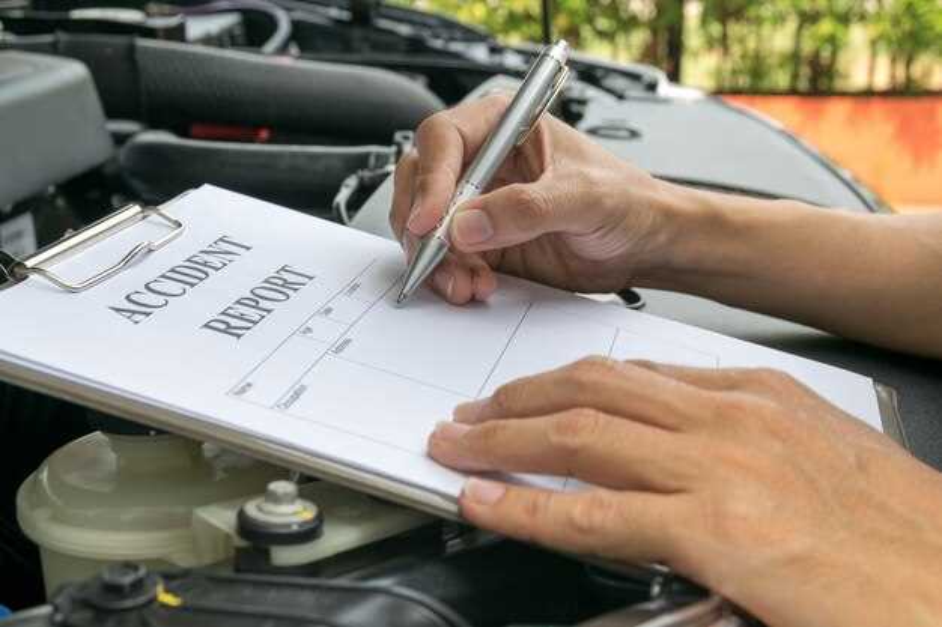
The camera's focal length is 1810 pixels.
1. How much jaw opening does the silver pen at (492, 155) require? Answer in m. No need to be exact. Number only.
0.01
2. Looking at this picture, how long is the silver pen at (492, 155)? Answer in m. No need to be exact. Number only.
0.13
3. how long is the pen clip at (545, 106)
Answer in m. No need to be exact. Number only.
0.04
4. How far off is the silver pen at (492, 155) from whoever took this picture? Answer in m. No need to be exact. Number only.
0.75
